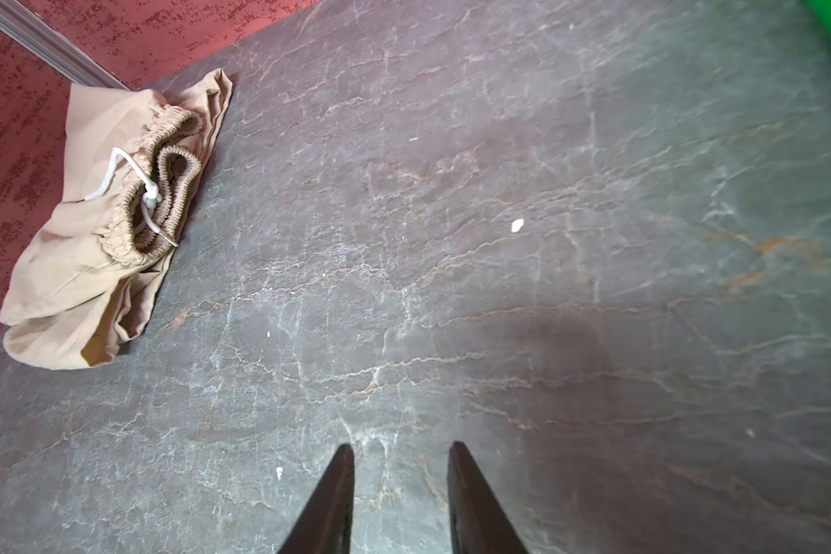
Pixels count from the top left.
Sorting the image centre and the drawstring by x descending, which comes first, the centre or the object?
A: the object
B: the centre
B
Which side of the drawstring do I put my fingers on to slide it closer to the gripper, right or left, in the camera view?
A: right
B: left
B
